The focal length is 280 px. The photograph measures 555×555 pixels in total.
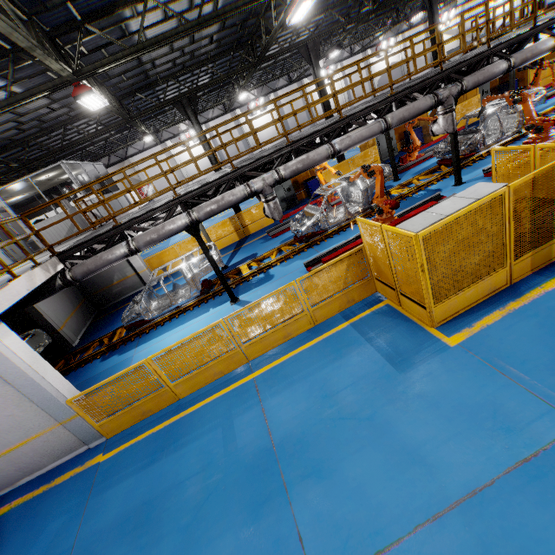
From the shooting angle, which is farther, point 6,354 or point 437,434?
point 6,354

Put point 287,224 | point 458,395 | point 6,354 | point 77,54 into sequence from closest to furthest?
point 458,395
point 6,354
point 77,54
point 287,224

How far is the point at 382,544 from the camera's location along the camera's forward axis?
11.4ft

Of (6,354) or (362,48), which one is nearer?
(6,354)

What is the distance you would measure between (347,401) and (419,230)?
3479 mm

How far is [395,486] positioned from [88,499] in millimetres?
6063

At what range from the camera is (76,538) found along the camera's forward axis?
5.11m

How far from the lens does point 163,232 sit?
8391 mm

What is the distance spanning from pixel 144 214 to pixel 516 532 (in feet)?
32.7

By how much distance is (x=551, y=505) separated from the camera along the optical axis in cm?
319

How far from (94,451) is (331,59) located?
123 ft

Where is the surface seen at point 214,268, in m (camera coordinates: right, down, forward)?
(-2.21, -0.32, 9.77)

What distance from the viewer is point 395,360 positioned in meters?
5.62

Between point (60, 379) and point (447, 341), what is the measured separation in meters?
8.57

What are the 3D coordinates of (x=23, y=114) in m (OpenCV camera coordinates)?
(-10.34, -6.63, 11.31)

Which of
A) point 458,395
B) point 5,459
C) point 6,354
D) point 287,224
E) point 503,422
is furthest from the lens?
point 287,224

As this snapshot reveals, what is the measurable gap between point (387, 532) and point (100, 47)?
14.2m

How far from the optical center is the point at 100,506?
18.0ft

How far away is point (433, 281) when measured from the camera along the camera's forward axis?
5.65 metres

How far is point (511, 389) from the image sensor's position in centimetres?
435

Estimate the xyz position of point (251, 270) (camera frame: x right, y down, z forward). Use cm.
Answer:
(-119, -33, 1250)

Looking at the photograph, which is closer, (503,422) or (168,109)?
(503,422)

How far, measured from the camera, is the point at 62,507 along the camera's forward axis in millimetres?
5793
